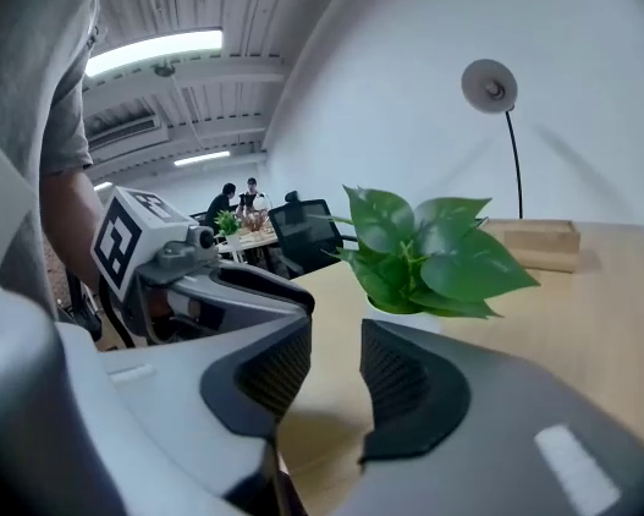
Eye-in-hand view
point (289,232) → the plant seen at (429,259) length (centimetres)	117
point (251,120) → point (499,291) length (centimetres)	406
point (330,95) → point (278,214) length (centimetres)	118
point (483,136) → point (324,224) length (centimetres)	112
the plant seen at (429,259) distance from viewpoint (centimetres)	13
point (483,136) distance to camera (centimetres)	51
